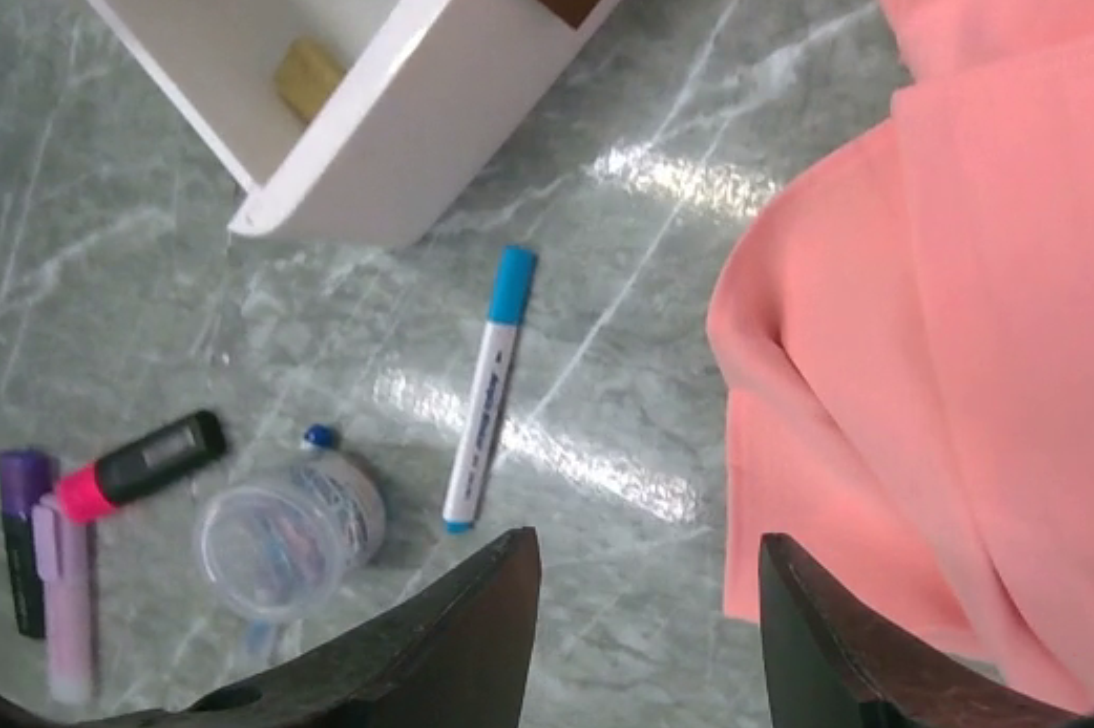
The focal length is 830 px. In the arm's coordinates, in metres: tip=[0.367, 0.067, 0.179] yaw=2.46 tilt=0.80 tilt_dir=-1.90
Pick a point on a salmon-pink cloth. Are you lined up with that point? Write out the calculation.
Salmon-pink cloth: pixel (1019, 336)
Where the gripper would land if lowered straight down: (805, 445)
Offset right in the picture ≈ 0.066 m
Offset up in the picture ≈ 0.038 m
Picture right, in the arm's axes = (cos(yaw), sin(yaw)) = (cos(2.46), sin(2.46)) = (-0.777, 0.630)
Picture up, in the arm's axes = (-sin(yaw), cos(yaw)) = (-0.630, -0.777)
Move = offset right * picture right + offset up * picture up = 0.066 * (-0.777, 0.630) + 0.038 * (-0.630, -0.777) = (-0.075, 0.012) m
Goal = tip + move = (0.367, 0.067) + (-0.075, 0.012) = (0.292, 0.079) m
Distance to move = sqrt((-0.075)^2 + 0.012^2) = 0.076 m
Lined up (within 0.02 m)? 0.076 >= 0.02, so no
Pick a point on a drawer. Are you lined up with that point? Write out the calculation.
Drawer: pixel (450, 51)
Where the gripper would land if lowered straight down: (805, 445)
Offset right in the picture ≈ -0.106 m
Offset up in the picture ≈ 0.127 m
Picture right, in the arm's axes = (cos(yaw), sin(yaw)) = (cos(2.46), sin(2.46)) = (-0.777, 0.630)
Picture up, in the arm's axes = (-sin(yaw), cos(yaw)) = (-0.630, -0.777)
Move = offset right * picture right + offset up * picture up = -0.106 * (-0.777, 0.630) + 0.127 * (-0.630, -0.777) = (0.002, -0.165) m
Goal = tip + move = (0.367, 0.067) + (0.002, -0.165) = (0.369, -0.098) m
Distance to move = sqrt(0.002^2 + (-0.165)^2) = 0.165 m
Lined up (within 0.02 m)? 0.165 >= 0.02, so no
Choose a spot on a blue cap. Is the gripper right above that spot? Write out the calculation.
Blue cap: pixel (519, 261)
Where the gripper would land if lowered straight down: (805, 445)
Offset right in the picture ≈ -0.115 m
Offset up in the picture ≈ 0.066 m
Picture right, in the arm's axes = (cos(yaw), sin(yaw)) = (cos(2.46), sin(2.46)) = (-0.777, 0.630)
Picture up, in the arm's axes = (-sin(yaw), cos(yaw)) = (-0.630, -0.777)
Move = offset right * picture right + offset up * picture up = -0.115 * (-0.777, 0.630) + 0.066 * (-0.630, -0.777) = (0.048, -0.124) m
Goal = tip + move = (0.367, 0.067) + (0.048, -0.124) = (0.415, -0.057) m
Distance to move = sqrt(0.048^2 + (-0.124)^2) = 0.133 m
Lined up (within 0.02 m)? 0.133 >= 0.02, so no
